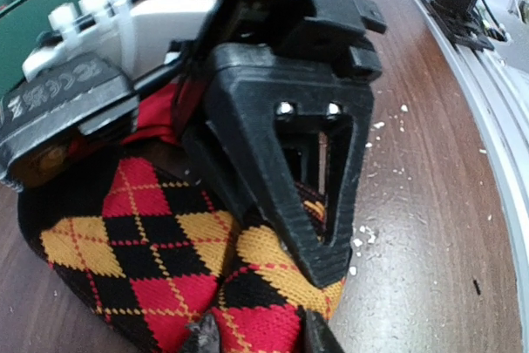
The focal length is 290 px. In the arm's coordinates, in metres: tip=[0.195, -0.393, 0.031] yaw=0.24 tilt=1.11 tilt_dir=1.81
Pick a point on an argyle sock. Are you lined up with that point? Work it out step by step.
Argyle sock: pixel (145, 263)
Spot straight below the gripper: (260, 324)
Offset right in the image ≈ -0.049 m
Offset up in the image ≈ 0.024 m
Image right, in the arm's axes = (cos(yaw), sin(yaw)) = (cos(0.24), sin(0.24)) = (0.971, 0.238)
Image up, in the arm's axes = (-sin(yaw), cos(yaw)) = (-0.238, 0.971)
Move = offset right × image right + offset up × image up = -0.049 × (0.971, 0.238) + 0.024 × (-0.238, 0.971) = (-0.053, 0.012) m
Goal = tip + move = (0.195, -0.393) + (-0.053, 0.012) = (0.142, -0.381) m
Distance to move = √((-0.053)² + 0.012²) = 0.054 m
Lined up (within 0.02 m)? 0.054 ≥ 0.02, so no
